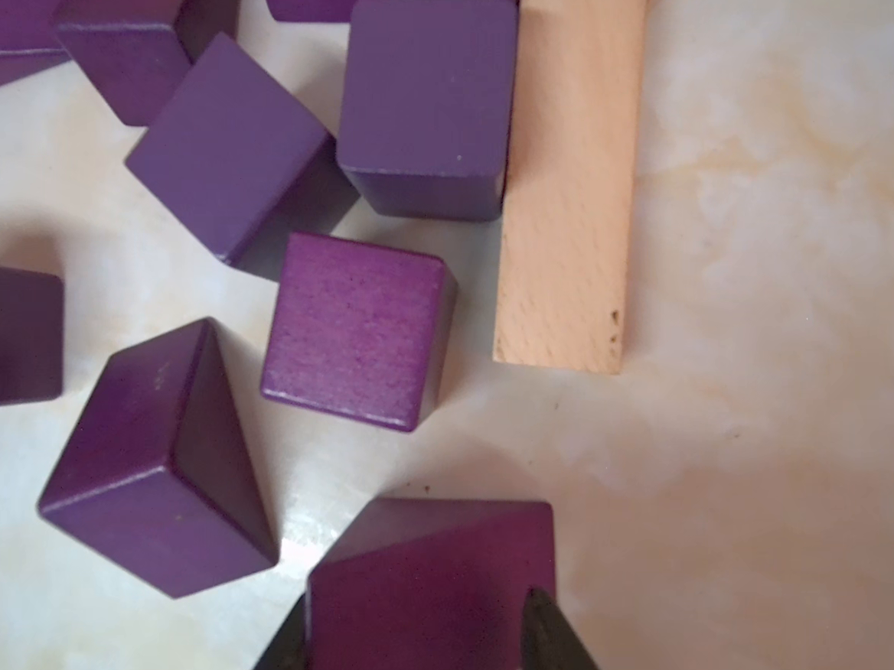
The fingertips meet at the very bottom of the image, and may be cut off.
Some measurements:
### Sideways move to line up with the purple brick located at 151,492, please. Report lengths in mm. Roughly is fine.
52 millimetres left

### In the picture from the camera on the wrist, what's the up/down difference between the purple brick located at 151,492 and the gripper's direction line in mm? Roughly is fine.
18 millimetres up

### fingertips to the purple brick located at 151,492, forward component along the approach axis only in mm? Roughly is fine.
approx. 11 millimetres

